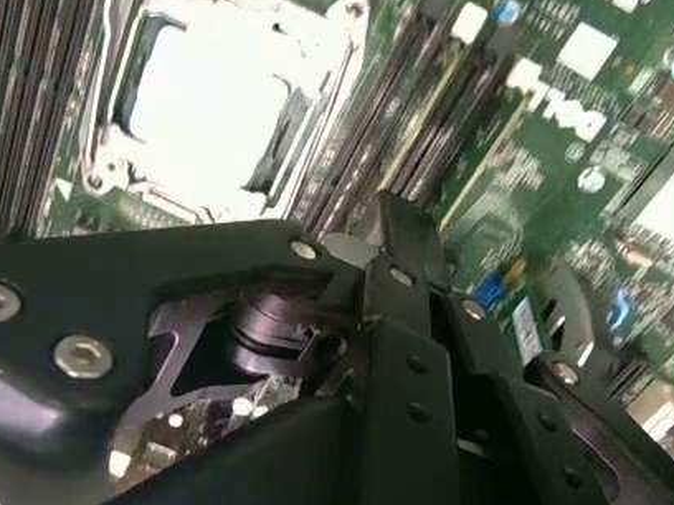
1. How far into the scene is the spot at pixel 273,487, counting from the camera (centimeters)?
7.2
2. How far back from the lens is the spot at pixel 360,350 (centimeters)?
9.9
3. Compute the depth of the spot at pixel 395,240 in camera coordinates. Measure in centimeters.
14.5
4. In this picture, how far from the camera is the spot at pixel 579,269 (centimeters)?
22.9
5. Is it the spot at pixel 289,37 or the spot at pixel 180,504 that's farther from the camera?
spot at pixel 289,37
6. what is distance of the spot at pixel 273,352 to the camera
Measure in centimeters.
11.4
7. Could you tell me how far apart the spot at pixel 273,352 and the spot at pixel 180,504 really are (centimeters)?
5.0
